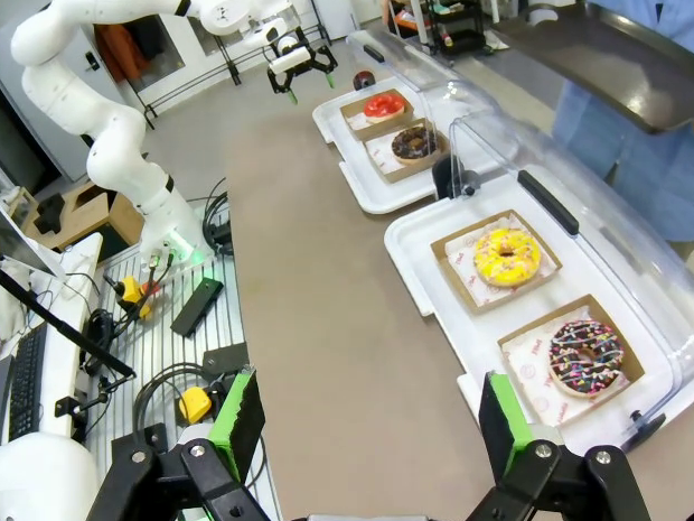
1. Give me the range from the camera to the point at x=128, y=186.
Approximately 814 millimeters.
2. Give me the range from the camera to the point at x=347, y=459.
Approximately 447 millimeters.
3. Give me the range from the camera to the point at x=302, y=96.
Approximately 3003 millimeters.
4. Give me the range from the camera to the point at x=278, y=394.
Approximately 531 millimeters.
